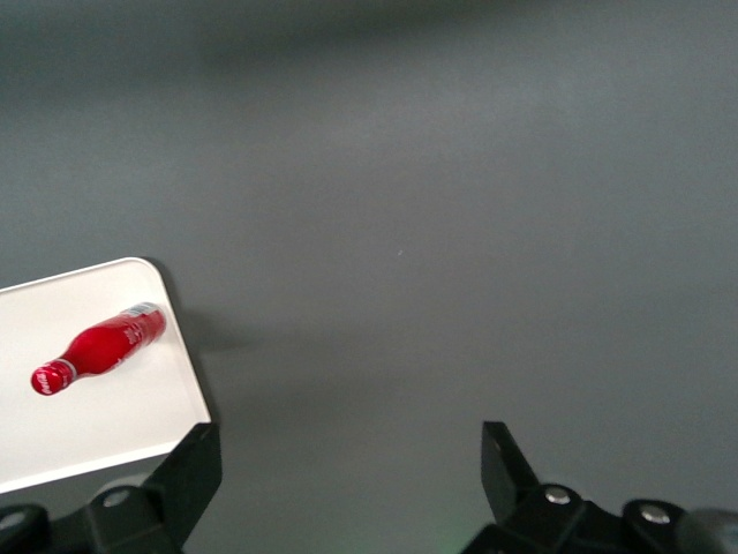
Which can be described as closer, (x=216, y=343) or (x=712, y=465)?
(x=216, y=343)

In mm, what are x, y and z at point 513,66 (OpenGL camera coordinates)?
(169, 256, -534)

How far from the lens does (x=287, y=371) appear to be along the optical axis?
594 millimetres

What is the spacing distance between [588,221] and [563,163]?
0.082 meters

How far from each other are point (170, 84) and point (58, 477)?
548mm

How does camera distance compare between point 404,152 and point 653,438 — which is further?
point 653,438

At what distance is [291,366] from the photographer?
59.2 cm

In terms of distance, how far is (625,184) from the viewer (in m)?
0.565

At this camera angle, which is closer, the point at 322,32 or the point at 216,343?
the point at 322,32

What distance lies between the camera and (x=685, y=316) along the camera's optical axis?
602 mm

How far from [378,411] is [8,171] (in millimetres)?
552

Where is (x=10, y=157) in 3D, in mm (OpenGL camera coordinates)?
(-437, 145, -529)

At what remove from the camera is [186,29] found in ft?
1.677

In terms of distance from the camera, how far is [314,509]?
63.3cm

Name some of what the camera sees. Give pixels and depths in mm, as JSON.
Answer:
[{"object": "tray", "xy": [115, 427], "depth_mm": 600}, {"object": "bottle", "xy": [102, 345], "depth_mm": 457}]

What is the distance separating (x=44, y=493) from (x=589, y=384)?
0.774 meters

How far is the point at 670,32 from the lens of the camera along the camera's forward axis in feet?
1.749

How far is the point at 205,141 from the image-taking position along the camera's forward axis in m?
0.536
